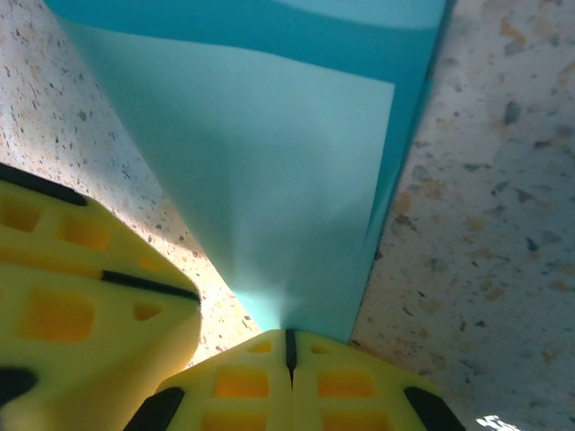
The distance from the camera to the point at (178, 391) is 61 millimeters.
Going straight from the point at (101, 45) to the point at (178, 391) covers 90 millimeters.
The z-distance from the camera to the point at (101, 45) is 94 millimeters.
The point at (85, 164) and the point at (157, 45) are 59 millimeters apart.
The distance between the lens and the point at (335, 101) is 65 millimeters.
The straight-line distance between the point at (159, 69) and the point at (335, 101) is 48 millimeters.
